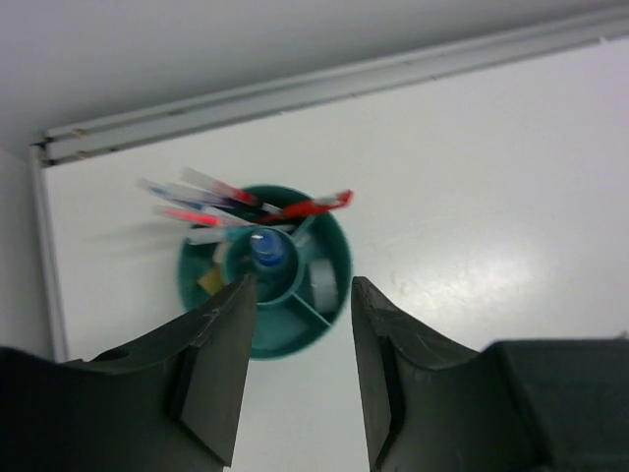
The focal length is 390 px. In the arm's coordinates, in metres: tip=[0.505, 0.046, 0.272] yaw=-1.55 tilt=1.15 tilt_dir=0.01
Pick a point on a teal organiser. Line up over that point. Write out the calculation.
Teal organiser: at (287, 343)
Spot straight below the gripper: (304, 317)
Gap right in the picture ≈ -0.015 m
Gap up in the picture ≈ -0.023 m
Picture right, in the arm's axes = (cos(yaw), sin(yaw)) = (cos(-1.55), sin(-1.55)) = (0.021, -1.000)
Picture up, in the arm's axes = (-sin(yaw), cos(yaw)) = (1.000, 0.021)
Move = gap right · picture right + gap up · picture up = -0.015 · (0.021, -1.000) + (-0.023) · (1.000, 0.021) = (-0.023, 0.015) m
Goal = tip + move = (0.505, 0.046) + (-0.023, 0.015) = (0.482, 0.061) m
Distance to move = √((-0.023)² + 0.015²) = 0.027 m
Lined up to begin with (within 0.02 m)? 0.027 ≥ 0.02, so no
